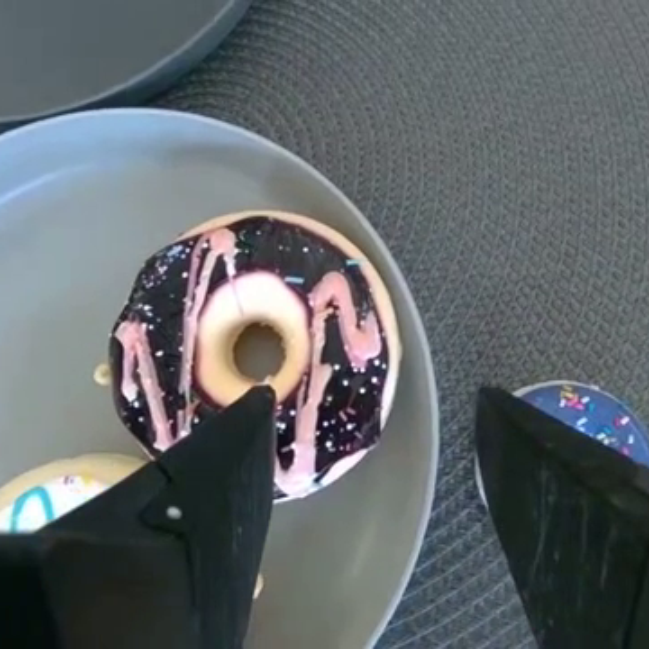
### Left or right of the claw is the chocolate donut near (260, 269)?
left

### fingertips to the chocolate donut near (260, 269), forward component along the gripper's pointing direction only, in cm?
6.0 cm

